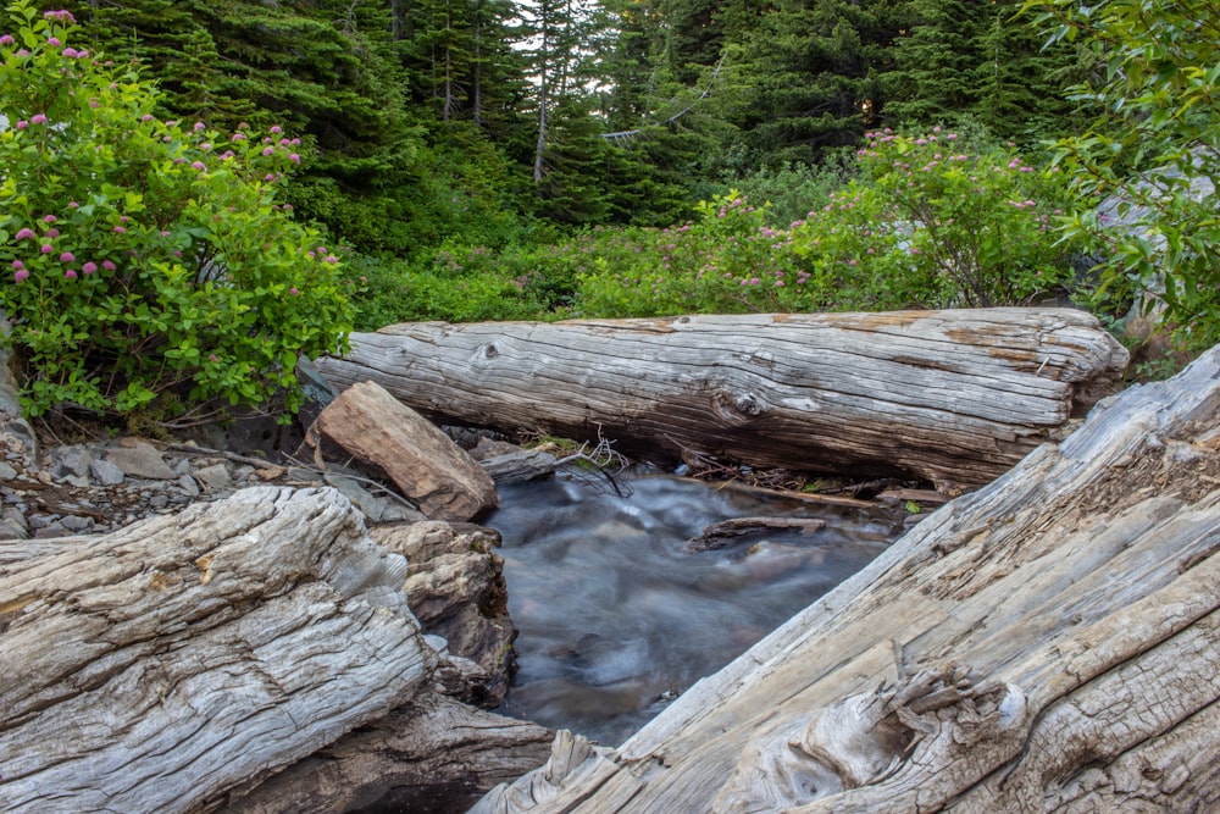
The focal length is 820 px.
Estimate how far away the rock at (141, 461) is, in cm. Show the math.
Endpoints: (107, 452), (176, 475)
True size ≈ 36.1 cm
Apparent size = √((176 - 107)² + (475 - 452)²) = 73 px
Distance = focal length · true size / apparent size = 820 · 36.1 / 73 = 405.5 cm
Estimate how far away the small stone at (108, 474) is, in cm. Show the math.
Endpoints: (91, 474), (124, 474)
True size ≈ 15.7 cm
Apparent size = 124 - 91 = 33 px
Distance = focal length · true size / apparent size = 820 · 15.7 / 33 = 390.1 cm
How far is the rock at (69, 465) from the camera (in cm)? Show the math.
Endpoints: (50, 459), (93, 459)
True size ≈ 20.1 cm
Apparent size = 93 - 50 = 43 px
Distance = focal length · true size / apparent size = 820 · 20.1 / 43 = 383.3 cm
